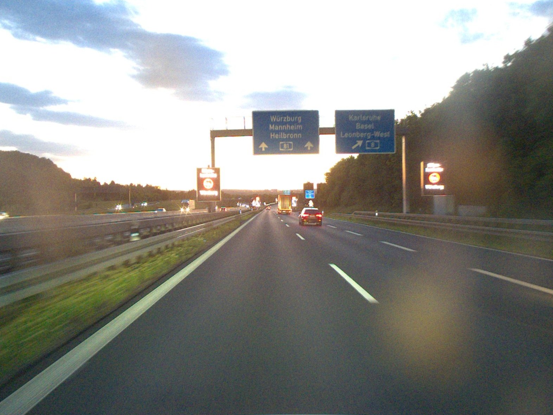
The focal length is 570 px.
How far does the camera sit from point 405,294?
33.3 feet

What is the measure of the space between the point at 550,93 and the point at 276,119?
2127 centimetres

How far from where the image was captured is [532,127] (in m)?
38.7

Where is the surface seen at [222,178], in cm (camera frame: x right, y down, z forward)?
(-408, -211, 4239)

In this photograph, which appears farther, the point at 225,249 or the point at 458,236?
the point at 458,236

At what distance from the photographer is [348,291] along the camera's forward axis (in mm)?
10447

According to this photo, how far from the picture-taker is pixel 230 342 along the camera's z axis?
255 inches

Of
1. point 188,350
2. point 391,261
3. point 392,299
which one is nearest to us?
point 188,350

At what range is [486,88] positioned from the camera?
42489 mm

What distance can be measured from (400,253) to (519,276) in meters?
6.48

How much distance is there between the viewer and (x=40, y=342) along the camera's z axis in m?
6.31

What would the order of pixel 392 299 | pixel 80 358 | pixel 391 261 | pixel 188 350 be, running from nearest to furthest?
pixel 80 358 < pixel 188 350 < pixel 392 299 < pixel 391 261

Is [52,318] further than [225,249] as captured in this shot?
No

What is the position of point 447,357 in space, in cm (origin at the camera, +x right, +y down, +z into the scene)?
(178, 149, 591)

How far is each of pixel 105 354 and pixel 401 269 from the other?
378 inches

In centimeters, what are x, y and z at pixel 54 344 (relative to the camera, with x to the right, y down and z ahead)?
(-258, 151, 660)

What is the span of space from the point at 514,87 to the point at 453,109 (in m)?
9.78

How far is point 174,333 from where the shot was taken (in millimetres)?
6896

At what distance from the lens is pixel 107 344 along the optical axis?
6.36 meters

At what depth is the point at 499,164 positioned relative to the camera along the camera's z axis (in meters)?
38.1

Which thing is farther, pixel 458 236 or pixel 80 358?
pixel 458 236

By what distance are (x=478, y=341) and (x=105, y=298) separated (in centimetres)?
574

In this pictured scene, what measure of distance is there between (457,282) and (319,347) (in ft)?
22.1
